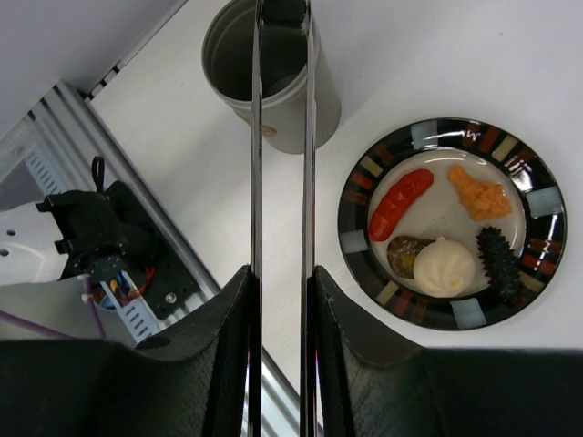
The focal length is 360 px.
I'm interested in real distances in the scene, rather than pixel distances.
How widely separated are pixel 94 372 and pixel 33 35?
0.631 m

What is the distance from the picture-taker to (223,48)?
343 millimetres

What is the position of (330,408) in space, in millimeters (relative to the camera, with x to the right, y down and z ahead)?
(9, 43, 81)

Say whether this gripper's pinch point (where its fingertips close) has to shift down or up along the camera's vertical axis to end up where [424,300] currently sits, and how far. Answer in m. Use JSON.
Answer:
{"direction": "down", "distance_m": 0.064}

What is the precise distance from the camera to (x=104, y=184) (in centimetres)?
51.3

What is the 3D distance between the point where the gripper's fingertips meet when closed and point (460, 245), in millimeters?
263

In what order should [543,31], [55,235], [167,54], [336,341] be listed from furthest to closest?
1. [167,54]
2. [543,31]
3. [55,235]
4. [336,341]

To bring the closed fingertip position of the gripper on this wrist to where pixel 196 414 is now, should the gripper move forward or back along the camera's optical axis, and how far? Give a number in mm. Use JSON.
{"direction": "back", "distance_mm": 91}

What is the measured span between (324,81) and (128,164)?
0.323 meters

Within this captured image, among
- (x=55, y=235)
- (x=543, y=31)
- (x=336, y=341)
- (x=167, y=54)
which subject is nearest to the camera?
(x=336, y=341)

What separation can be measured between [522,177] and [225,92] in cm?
31.3

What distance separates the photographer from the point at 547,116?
378 mm

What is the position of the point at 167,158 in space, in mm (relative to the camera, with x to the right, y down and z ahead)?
(-173, -87, 496)

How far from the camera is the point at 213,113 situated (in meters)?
0.484

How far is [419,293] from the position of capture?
38.0cm

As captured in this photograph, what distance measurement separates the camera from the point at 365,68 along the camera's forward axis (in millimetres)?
435

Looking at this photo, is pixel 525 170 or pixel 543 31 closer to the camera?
pixel 525 170

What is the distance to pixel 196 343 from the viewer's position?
2.82 inches

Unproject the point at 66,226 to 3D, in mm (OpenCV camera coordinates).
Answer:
(-221, 5, 348)

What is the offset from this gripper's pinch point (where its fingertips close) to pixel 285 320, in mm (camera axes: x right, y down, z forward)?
(-3, 100, 281)

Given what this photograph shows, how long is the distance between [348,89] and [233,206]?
0.205 metres

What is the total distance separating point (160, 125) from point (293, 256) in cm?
26.8

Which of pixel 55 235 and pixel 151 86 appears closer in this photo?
pixel 55 235

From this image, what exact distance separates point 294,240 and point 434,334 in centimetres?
18.9

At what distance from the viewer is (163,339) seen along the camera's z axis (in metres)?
0.074

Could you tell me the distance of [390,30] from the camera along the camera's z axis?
17.01 inches

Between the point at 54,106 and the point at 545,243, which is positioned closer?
the point at 545,243
